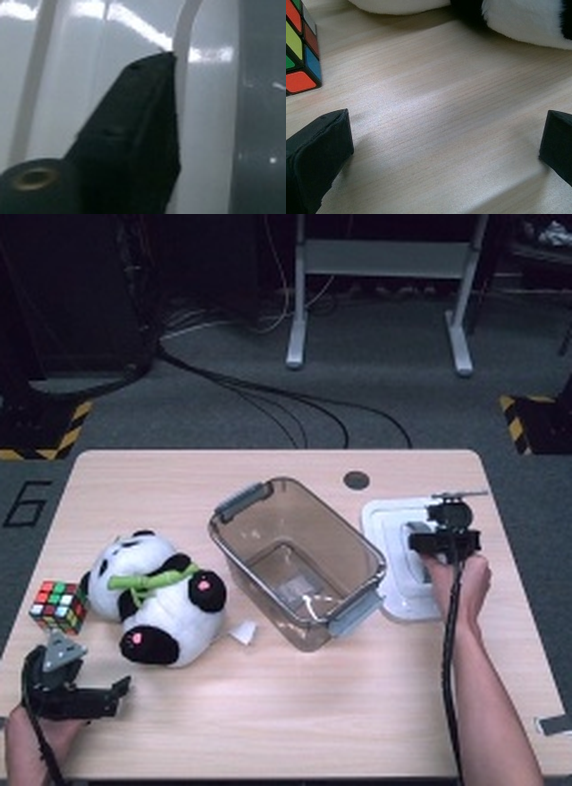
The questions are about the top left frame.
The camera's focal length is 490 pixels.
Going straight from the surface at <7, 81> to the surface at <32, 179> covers 0.097 m.
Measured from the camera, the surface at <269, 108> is 0.096 m away.
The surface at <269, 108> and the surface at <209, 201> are 0.052 m apart.
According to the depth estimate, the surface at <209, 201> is 0.141 m from the camera.
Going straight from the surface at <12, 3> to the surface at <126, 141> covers 0.110 m.
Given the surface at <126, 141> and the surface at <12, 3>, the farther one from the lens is the surface at <12, 3>.
